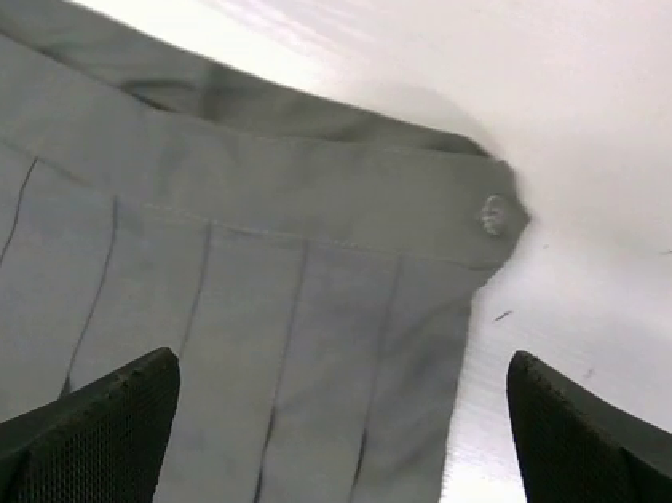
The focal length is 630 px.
What's the range from the camera to the spot at (307, 136)? Give it in mm. Answer: 260
Is the spot at (361, 243) nearer the camera than the spot at (177, 384) is? True or false? Answer: false
Tell me the distance from the viewpoint to the spot at (620, 221). Give it in mm. Answer: 257
I want to know how far the spot at (422, 154) is from the camera. Give it in mm. Answer: 259
Camera-to-spot at (118, 186) range? Give it in mm. Answer: 265
Work out how far the spot at (321, 35) is from the camera's viewpoint. Give it in mm. Answer: 257
